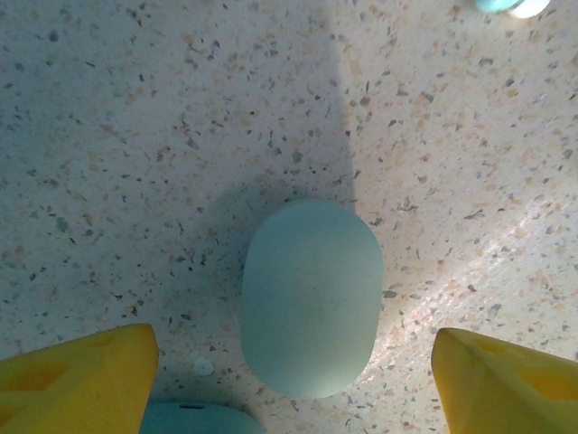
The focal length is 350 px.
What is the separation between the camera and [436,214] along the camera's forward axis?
121mm

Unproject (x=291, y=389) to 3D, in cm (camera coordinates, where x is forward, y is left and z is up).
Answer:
(10.3, -0.1, -5.1)

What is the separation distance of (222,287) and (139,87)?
7.4 centimetres

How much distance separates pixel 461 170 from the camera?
120mm

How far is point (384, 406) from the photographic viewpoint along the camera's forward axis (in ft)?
0.427

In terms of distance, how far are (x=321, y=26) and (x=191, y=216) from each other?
3.02 inches

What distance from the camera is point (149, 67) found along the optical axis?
0.382 feet

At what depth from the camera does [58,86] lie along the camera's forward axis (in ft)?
0.384

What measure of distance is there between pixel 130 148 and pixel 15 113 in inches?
1.60

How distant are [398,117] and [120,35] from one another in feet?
0.316

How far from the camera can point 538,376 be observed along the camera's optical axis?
0.066 metres

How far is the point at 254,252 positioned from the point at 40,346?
0.094 meters

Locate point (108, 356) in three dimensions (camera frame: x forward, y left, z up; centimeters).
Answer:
(7.2, 3.7, -2.9)

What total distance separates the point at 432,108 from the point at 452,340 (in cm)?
7.5

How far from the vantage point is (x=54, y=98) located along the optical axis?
0.118 m

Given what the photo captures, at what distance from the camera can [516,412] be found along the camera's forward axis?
0.200ft

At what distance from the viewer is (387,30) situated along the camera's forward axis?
11.4cm

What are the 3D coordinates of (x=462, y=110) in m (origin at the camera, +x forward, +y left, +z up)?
(0.117, -0.058, 0.035)
